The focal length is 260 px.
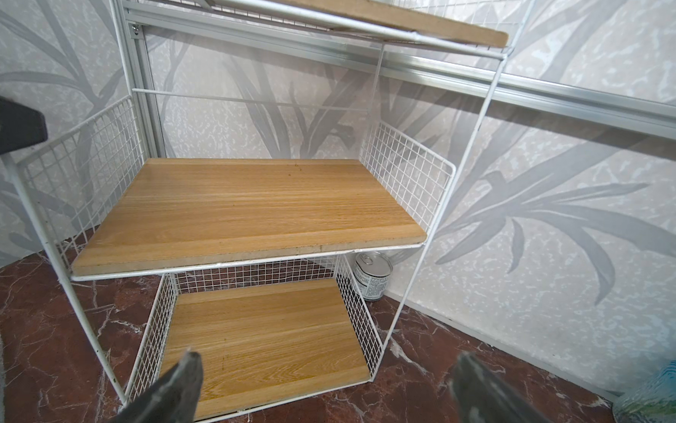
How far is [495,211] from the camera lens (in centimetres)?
43.6

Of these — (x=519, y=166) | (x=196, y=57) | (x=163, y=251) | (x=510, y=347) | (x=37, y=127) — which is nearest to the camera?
(x=37, y=127)

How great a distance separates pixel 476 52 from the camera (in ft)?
0.647

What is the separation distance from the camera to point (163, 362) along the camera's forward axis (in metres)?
0.343

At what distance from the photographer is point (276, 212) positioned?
257mm

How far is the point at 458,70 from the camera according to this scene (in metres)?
0.355

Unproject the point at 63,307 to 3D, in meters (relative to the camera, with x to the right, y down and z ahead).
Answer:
(-0.445, 0.144, 0.390)

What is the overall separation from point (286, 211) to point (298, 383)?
0.246 metres

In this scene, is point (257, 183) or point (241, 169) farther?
point (241, 169)

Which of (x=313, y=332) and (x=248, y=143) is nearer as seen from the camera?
(x=313, y=332)

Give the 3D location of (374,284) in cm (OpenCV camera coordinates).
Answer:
(6.8, 13.2, 49.6)

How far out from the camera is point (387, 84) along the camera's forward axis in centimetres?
42.1

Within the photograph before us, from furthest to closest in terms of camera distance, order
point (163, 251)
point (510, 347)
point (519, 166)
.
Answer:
point (510, 347)
point (519, 166)
point (163, 251)

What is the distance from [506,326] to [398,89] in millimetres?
456

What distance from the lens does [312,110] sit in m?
0.484

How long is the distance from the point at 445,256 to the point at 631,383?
33.6 cm

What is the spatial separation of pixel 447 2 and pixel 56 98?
0.695 metres

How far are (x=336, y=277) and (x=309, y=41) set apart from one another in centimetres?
40.7

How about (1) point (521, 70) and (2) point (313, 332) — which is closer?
(1) point (521, 70)

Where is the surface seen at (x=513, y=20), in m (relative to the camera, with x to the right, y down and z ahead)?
(0.219, -0.223, 0.339)

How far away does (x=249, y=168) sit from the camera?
0.333 m

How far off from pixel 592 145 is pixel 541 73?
11.4cm

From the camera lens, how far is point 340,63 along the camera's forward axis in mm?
404
